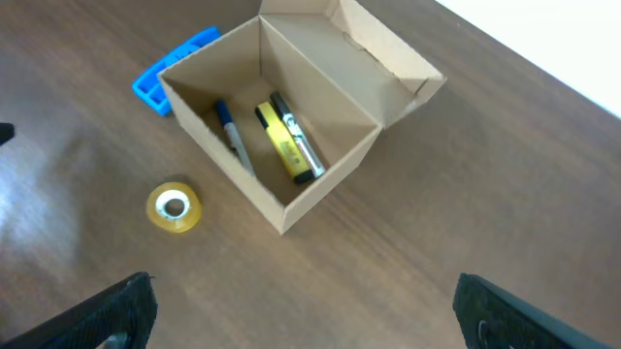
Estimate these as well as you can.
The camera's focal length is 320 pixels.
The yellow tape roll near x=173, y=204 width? Probably around 5.8 cm.
